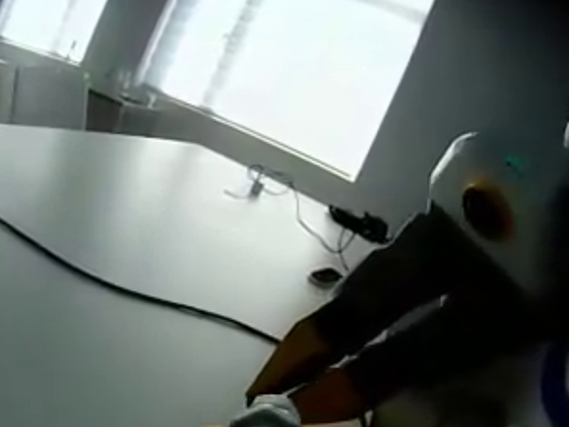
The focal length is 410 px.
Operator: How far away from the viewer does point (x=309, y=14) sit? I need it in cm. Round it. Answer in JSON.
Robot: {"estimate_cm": 237}
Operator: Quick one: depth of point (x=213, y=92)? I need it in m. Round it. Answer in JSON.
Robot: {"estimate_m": 2.62}
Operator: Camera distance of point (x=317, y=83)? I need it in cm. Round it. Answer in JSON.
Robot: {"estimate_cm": 239}
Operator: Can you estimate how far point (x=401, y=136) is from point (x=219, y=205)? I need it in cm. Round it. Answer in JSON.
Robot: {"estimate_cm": 140}
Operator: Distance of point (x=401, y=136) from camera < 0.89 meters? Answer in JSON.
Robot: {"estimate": false}
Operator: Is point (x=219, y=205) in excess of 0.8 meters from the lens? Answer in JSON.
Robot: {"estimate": true}
